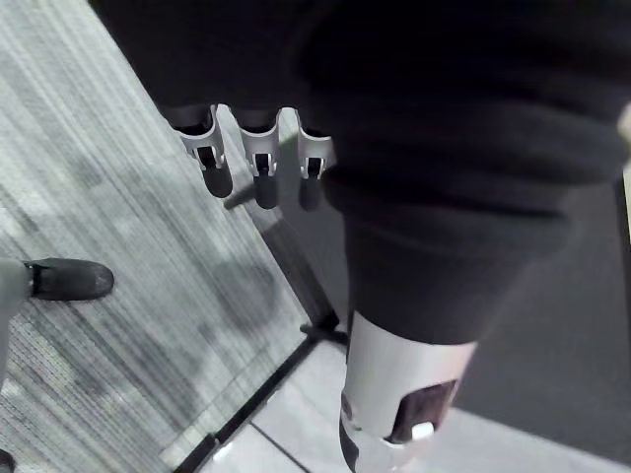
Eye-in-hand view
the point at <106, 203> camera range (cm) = 53.6
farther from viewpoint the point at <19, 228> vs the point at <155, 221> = point at <155, 221>
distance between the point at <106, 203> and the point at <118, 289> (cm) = 15.8
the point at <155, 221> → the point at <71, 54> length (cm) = 31.0
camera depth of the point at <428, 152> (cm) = 5.1
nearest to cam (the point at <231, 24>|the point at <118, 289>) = point at <231, 24>
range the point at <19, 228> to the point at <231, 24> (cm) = 62.3
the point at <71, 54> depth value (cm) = 50.3
